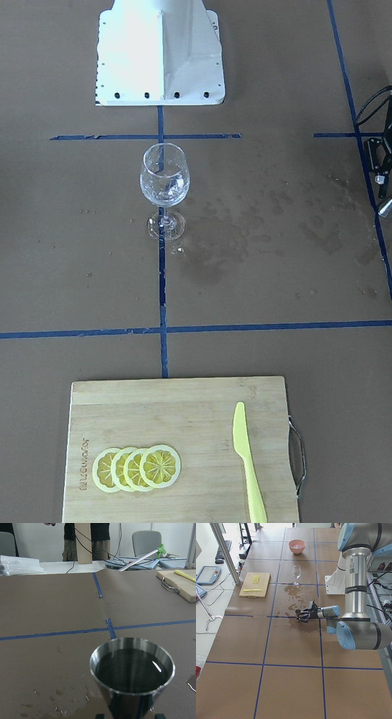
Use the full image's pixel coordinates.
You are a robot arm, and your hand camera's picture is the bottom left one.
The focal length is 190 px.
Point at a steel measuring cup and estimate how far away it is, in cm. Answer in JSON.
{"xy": [132, 686], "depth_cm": 15.0}
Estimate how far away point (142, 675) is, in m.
0.144
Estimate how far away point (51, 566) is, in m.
1.203
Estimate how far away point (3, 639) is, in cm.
32.8
